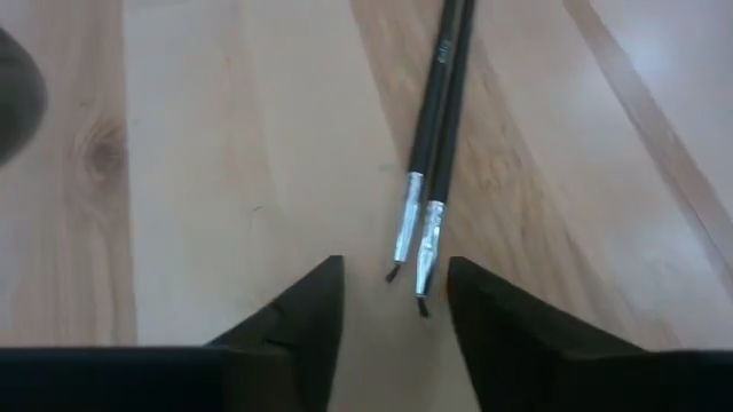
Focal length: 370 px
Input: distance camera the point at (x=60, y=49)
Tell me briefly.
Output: The distance from the camera to the point at (x=60, y=49) is 0.13 metres.
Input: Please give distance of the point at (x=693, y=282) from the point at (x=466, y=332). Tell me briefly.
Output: The Euclidean distance from the point at (x=693, y=282) to the point at (x=466, y=332) measures 0.09 metres.
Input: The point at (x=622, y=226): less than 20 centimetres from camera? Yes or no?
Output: yes
